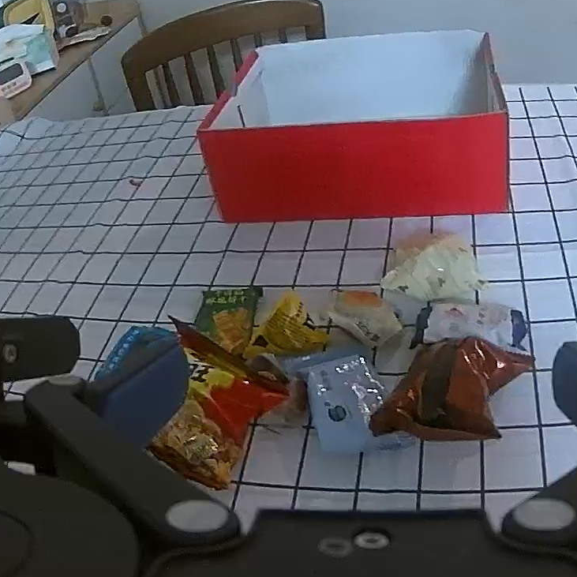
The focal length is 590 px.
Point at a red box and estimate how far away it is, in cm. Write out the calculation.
Position in the image: (418, 137)
Edges: (197, 133), (508, 120)
Size in pixels = sqrt((508 - 197)^2 + (133 - 120)^2) = 311 px
Actual size: about 27.2 cm
Depth = focal length * actual size / size in pixels = 590 * 27.2 / 311 = 51.6 cm
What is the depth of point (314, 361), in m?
0.394
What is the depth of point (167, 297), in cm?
49.4
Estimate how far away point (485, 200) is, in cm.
53.2
